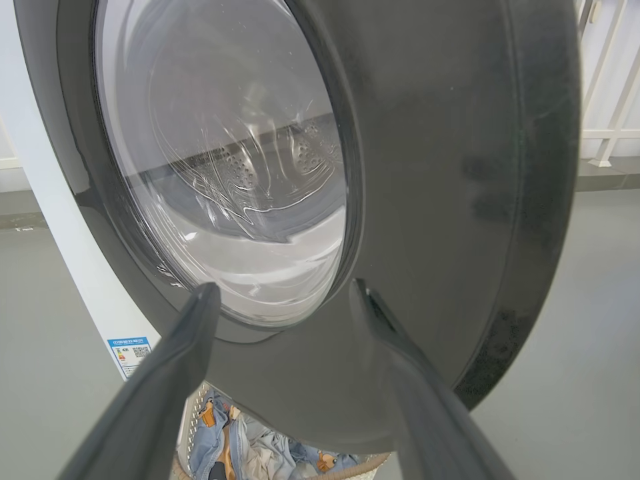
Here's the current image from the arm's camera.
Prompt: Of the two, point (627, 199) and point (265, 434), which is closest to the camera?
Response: Point (265, 434)

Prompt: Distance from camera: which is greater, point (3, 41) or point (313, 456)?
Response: Point (313, 456)

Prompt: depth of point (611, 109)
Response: Approximately 1262 mm

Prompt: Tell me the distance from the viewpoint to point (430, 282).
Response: Approximately 134 mm

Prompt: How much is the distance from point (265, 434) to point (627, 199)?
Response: Approximately 1527 mm

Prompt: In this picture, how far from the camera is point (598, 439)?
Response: Approximately 533 mm

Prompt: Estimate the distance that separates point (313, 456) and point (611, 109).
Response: Approximately 1571 mm

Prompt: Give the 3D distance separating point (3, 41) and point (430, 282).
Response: Approximately 454 mm

